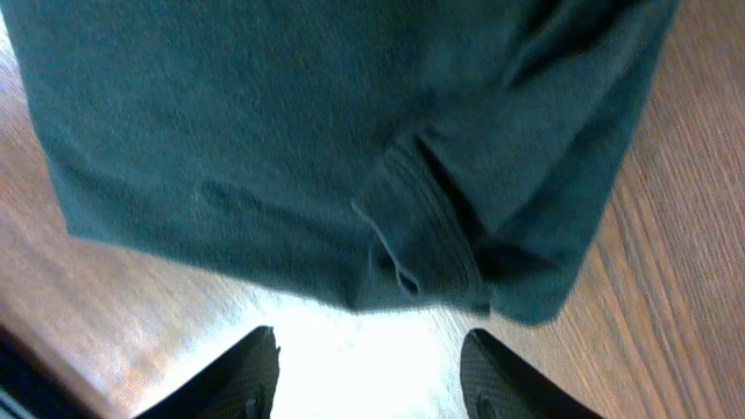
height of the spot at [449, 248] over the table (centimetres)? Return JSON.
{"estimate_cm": 2.0}

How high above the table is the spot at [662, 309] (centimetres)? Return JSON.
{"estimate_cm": 0.0}

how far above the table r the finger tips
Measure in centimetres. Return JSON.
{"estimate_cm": 10.0}

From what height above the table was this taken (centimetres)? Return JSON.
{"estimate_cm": 17.7}

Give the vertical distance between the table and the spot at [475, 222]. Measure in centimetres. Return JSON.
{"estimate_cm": 1.5}

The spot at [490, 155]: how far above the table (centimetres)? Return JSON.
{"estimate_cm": 1.5}

